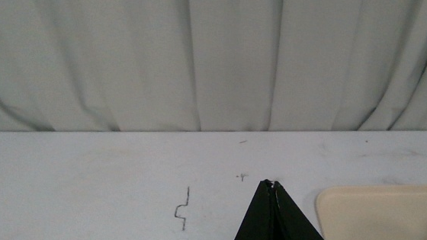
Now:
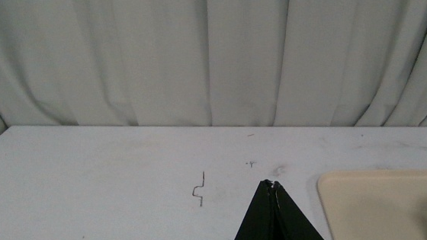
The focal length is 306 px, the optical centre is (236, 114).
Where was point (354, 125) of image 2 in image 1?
[357, 129]
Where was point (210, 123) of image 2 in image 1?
[199, 128]
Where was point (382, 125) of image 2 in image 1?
[389, 129]
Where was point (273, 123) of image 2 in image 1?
[268, 128]
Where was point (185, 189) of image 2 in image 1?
[167, 208]
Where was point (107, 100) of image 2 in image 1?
[82, 105]
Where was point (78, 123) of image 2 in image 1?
[53, 129]
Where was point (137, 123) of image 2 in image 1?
[119, 128]
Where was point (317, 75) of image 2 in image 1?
[317, 77]
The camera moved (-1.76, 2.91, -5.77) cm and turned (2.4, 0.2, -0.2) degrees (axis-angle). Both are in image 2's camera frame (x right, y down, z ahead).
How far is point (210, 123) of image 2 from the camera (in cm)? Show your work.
Same point in image 1: (199, 128)
Lens distortion: small
With the camera's turn undone = (199, 128) rotated by (-2.4, -0.2, 0.2) degrees = (198, 141)
Shift in y = 141 - 123 = 18 px
Pixels from centre = 141 - 114 = 27 px
Depth = (focal length * move down - pixels from centre * move ahead) / shift = (306 * 2.91 - 27 * (-5.77)) / 18 = (890.46 - (-155.79)) / 18 = 1046.25 / 18 = 58.1 cm
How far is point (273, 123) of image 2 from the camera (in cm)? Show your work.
Same point in image 1: (268, 128)
Lens distortion: small
With the camera's turn undone = (268, 128) rotated by (-2.4, -0.2, 0.2) degrees = (267, 141)
Shift in y = 141 - 123 = 18 px
Pixels from centre = 141 - 114 = 27 px
Depth = (focal length * move down - pixels from centre * move ahead) / shift = (306 * 2.91 - 27 * (-5.77)) / 18 = (890.46 - (-155.79)) / 18 = 1046.25 / 18 = 58.1 cm
